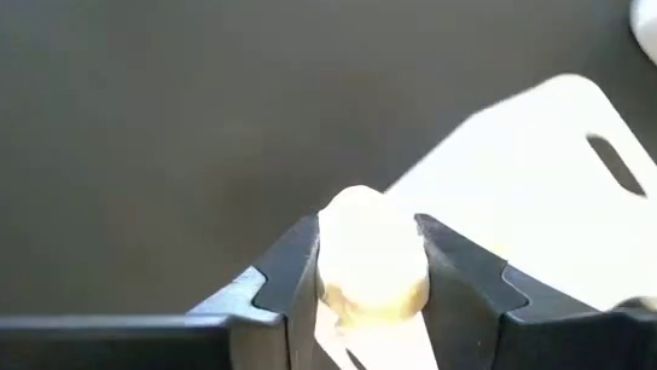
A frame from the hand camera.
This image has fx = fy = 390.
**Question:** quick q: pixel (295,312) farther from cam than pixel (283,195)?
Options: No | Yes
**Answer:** No

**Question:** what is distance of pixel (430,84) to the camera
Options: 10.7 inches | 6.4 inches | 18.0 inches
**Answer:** 10.7 inches

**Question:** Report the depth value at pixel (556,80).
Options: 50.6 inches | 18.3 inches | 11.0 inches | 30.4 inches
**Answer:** 11.0 inches

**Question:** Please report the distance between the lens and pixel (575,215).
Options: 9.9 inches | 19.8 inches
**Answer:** 9.9 inches

